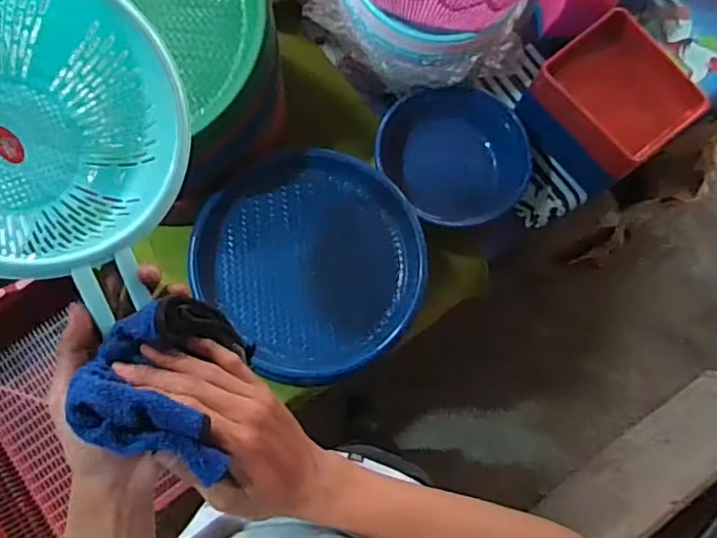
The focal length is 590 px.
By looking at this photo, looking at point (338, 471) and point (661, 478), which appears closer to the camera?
point (338, 471)

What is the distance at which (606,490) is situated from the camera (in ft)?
4.990

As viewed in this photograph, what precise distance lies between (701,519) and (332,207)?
3.645 ft

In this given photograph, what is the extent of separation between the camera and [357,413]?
153.6 cm

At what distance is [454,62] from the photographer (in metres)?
0.995

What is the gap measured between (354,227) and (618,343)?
107.5cm

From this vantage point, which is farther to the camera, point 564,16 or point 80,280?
point 564,16

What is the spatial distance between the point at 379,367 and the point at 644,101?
0.853 m

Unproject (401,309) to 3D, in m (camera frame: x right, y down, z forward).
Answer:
(0.064, 0.061, 0.909)

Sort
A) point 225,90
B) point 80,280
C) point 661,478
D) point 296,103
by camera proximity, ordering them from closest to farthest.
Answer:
point 80,280 → point 225,90 → point 296,103 → point 661,478

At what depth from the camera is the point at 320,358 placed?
883 millimetres

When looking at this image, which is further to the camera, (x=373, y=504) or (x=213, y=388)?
(x=373, y=504)

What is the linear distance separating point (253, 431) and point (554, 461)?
4.986 feet

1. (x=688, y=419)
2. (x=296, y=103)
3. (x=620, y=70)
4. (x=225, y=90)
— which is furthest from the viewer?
(x=688, y=419)

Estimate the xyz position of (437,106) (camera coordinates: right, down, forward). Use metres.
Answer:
(0.137, -0.286, 1.063)

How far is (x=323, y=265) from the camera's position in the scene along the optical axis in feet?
3.088

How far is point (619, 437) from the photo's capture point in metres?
1.749

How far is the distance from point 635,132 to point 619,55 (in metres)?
0.127

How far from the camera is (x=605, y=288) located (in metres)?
1.671

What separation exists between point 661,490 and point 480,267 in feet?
2.437

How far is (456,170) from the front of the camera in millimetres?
1124

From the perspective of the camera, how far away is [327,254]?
0.946m

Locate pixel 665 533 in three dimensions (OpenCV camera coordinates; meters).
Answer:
(0.671, 0.581, 1.364)
